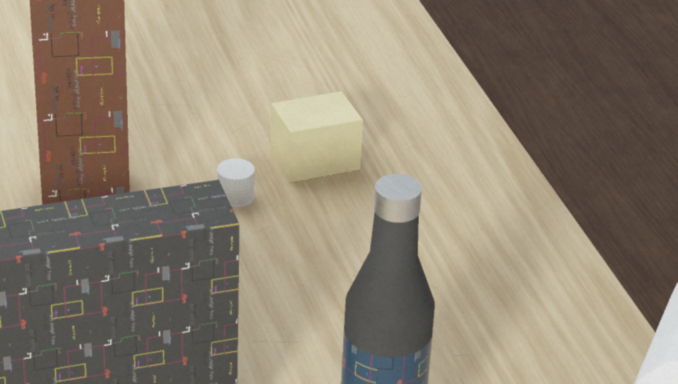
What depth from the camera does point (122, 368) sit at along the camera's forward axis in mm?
1238

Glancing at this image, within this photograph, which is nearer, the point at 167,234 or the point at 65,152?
the point at 167,234

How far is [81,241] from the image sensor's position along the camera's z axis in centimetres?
117.7

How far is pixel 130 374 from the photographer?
4.078 ft

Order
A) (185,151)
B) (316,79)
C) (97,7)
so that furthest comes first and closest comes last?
(316,79), (185,151), (97,7)

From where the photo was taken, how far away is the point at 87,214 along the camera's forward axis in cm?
120.1

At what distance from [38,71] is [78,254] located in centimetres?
29.9

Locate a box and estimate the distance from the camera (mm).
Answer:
(316, 136), 1560 mm

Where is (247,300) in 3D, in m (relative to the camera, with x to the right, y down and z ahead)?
(-0.072, 0.085, 1.440)

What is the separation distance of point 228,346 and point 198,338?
2.4 cm

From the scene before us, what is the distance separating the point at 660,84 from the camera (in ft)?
9.99

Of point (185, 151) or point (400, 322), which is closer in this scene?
point (400, 322)

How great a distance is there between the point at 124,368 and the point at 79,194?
0.30m

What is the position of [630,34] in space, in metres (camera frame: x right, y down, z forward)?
(0.507, -0.275, 3.182)

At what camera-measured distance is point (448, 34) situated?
3.16m

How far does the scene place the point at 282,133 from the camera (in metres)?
1.57

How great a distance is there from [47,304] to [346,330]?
7.81 inches

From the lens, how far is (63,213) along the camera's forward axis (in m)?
1.20
